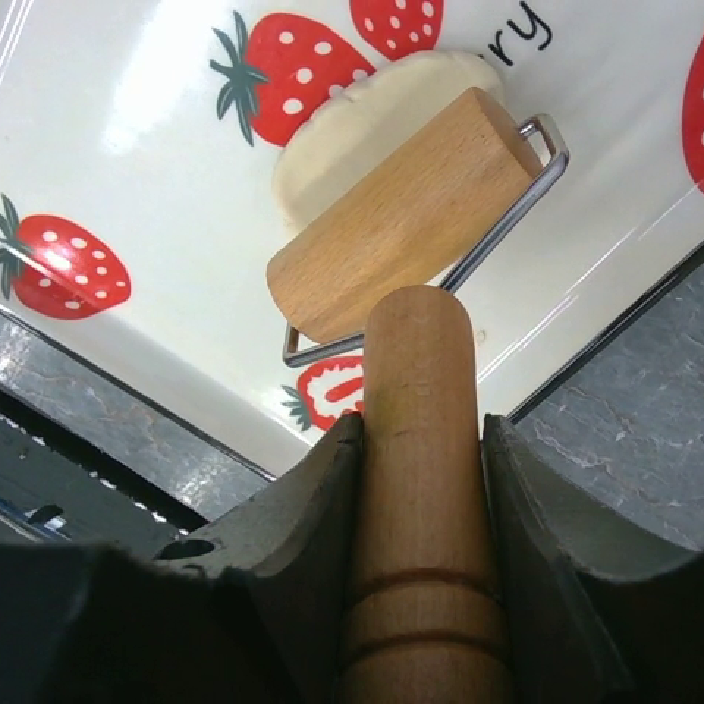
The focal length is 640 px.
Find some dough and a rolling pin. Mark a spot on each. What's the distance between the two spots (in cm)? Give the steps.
Dough: at (364, 123), depth ≈ 22.5 cm
Rolling pin: at (415, 213), depth ≈ 19.1 cm
Offset in the image plane ≈ 4.4 cm
Depth offset = 22.5 - 19.1 = 3.4 cm
Distance = √(offset in the image plane² + depth offset²) = √(4.4² + 3.4²) = 5.6 cm
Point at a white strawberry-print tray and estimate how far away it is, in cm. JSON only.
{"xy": [96, 116], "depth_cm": 24.1}
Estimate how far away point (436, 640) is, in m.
0.097
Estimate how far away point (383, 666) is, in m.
0.095
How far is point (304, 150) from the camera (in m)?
0.235
